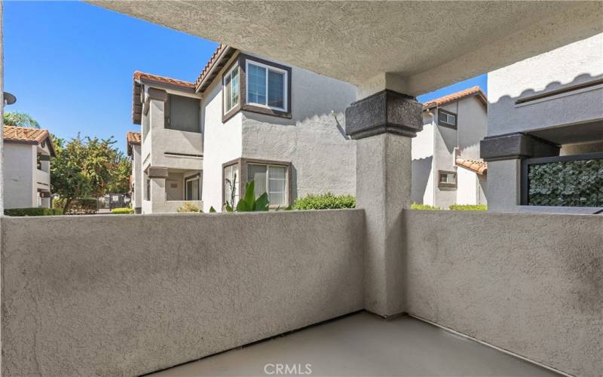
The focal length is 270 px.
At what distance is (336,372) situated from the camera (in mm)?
2236

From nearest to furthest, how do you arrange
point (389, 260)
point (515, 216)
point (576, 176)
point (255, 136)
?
1. point (515, 216)
2. point (389, 260)
3. point (576, 176)
4. point (255, 136)

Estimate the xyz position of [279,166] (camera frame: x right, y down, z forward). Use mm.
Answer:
(-726, -726, 8766)

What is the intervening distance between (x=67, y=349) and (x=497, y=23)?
4.34 m

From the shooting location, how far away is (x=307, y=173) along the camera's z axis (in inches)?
367

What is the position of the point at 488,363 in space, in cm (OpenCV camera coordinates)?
(163, 153, 235)

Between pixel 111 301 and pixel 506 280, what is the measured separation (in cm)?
336

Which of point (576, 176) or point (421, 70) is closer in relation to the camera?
point (421, 70)

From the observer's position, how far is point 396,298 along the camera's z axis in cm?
329

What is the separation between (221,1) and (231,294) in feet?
8.13

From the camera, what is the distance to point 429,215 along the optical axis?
3137 millimetres

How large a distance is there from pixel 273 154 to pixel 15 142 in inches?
571

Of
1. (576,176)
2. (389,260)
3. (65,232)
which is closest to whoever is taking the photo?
(65,232)

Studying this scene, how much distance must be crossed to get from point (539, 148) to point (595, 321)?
19.7ft

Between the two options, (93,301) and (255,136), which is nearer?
(93,301)

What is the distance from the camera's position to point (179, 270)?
7.57ft

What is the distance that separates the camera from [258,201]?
3.75 m

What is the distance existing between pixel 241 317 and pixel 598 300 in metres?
2.89

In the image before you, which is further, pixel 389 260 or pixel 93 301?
pixel 389 260

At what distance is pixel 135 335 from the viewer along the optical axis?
7.04 ft

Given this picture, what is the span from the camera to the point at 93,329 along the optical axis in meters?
2.01

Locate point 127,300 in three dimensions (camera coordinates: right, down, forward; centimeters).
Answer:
(-137, 88, 211)

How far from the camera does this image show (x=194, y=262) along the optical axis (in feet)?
7.78
